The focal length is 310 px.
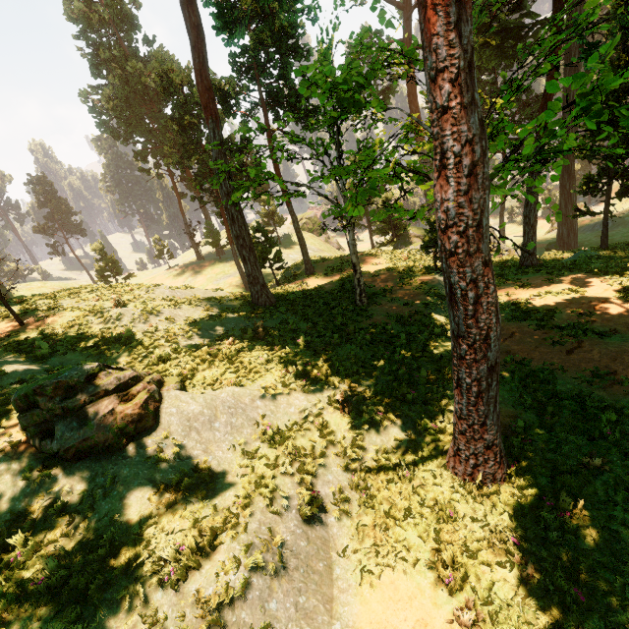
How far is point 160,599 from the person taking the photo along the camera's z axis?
5.46 meters

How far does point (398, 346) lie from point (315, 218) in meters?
56.8

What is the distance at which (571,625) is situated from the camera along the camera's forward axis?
506 centimetres

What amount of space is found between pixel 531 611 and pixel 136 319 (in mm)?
15127

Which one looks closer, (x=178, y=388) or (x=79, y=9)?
(x=178, y=388)

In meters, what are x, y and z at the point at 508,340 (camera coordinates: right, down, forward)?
(7.66, 1.03, 12.41)

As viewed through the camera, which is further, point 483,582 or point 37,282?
point 37,282

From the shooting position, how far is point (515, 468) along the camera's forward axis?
7.59 meters

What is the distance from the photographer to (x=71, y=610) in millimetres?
5320

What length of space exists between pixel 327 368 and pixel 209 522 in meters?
5.96

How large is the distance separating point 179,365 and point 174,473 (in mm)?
4698

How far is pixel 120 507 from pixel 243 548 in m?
2.84

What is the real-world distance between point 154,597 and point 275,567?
83.2 inches

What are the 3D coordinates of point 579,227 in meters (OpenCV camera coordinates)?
(37.74, -12.39, 44.81)

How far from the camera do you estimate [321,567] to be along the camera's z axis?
6.64 m

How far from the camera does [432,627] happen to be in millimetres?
5539

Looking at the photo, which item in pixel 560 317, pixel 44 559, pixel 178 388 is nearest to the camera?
pixel 44 559

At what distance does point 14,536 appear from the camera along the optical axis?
6.18 metres

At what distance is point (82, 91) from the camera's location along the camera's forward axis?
39188mm

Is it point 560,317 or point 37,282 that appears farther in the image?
point 37,282

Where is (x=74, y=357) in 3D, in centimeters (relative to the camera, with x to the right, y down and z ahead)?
(-867, 154, 1134)

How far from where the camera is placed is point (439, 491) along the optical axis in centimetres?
761

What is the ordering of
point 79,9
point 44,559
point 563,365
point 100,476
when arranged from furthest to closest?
point 79,9
point 563,365
point 100,476
point 44,559
